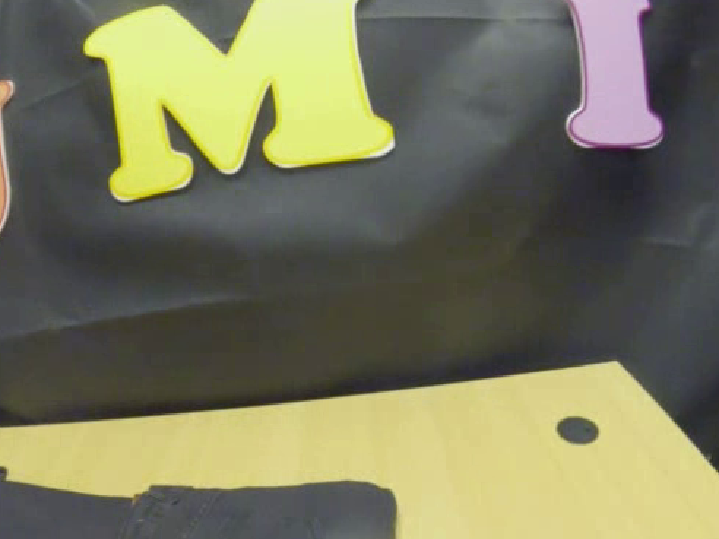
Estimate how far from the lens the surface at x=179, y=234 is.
21.9 in
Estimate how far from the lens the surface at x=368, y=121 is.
20.9 in
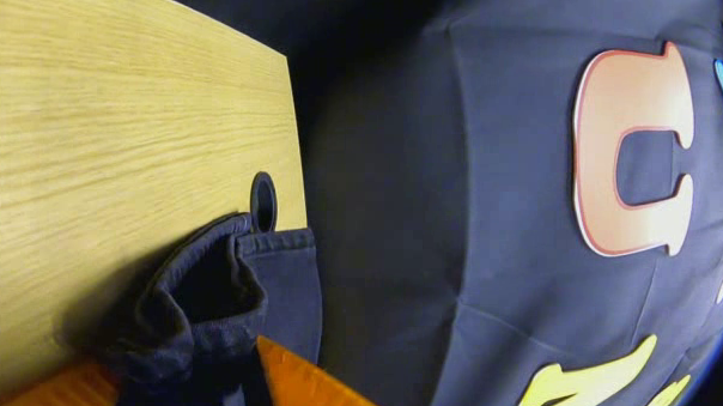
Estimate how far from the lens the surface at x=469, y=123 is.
15.0 in
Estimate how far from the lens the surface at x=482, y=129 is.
15.1 in
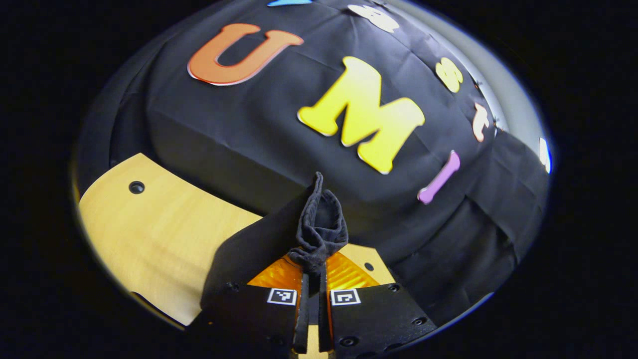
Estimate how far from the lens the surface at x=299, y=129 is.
15.2 in
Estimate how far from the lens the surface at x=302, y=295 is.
2.7 in
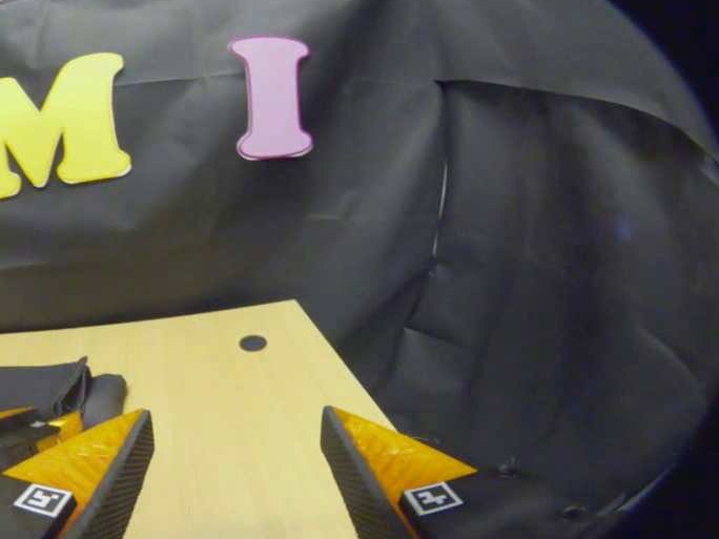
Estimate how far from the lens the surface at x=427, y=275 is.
37.1 in
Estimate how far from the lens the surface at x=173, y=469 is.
12.3 in
